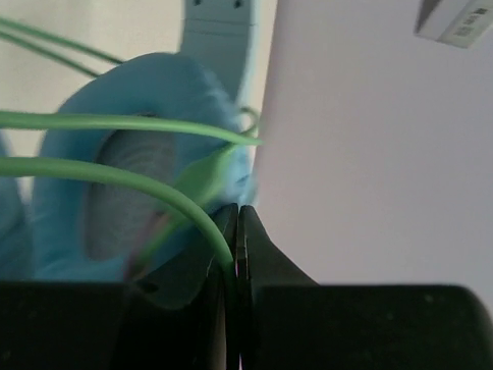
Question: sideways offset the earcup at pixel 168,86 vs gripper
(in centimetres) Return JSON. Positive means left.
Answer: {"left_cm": 2.8}

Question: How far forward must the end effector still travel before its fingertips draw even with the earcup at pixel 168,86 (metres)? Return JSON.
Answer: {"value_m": 0.041}

